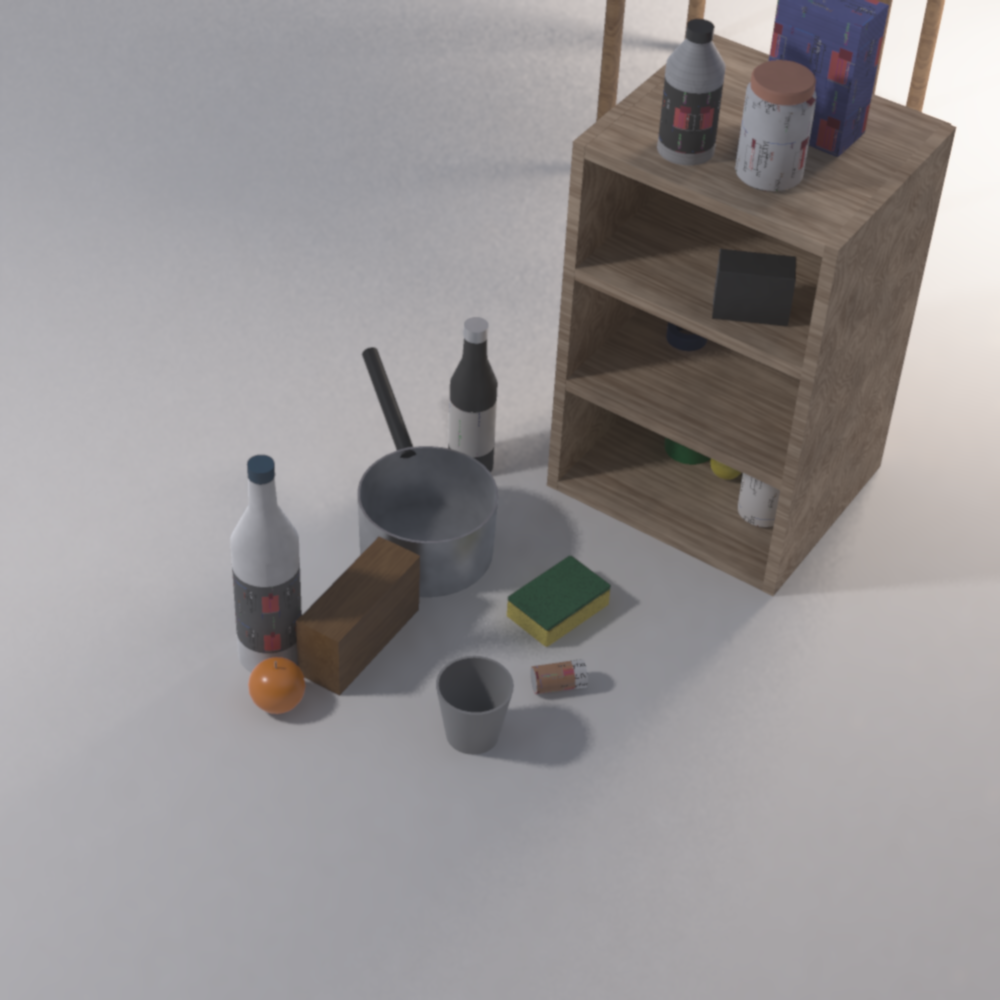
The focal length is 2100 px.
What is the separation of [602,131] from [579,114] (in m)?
0.985

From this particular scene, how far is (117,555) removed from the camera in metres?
2.569

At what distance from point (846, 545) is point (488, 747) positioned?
1.858 feet

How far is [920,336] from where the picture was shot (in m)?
2.941

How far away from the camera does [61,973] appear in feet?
7.012

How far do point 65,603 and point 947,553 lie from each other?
108.6cm

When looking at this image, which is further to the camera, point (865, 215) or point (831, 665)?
point (831, 665)

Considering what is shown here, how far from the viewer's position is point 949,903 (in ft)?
7.363

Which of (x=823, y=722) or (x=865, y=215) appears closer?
(x=865, y=215)

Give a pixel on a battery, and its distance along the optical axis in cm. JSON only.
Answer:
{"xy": [559, 676], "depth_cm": 241.6}

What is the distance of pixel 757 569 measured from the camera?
2.574 metres

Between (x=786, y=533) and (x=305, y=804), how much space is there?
0.654 metres

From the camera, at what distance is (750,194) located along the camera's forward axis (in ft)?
7.446

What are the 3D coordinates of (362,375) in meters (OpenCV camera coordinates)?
(-0.185, -0.168, 2.832)

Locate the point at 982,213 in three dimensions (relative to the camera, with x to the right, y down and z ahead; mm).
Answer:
(725, -430, 3161)

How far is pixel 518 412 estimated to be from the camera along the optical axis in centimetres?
279.0

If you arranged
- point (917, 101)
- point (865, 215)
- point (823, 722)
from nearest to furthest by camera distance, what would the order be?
point (865, 215) < point (823, 722) < point (917, 101)

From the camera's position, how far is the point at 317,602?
7.873 feet

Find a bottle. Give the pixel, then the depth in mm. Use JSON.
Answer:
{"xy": [692, 97], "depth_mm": 2244}
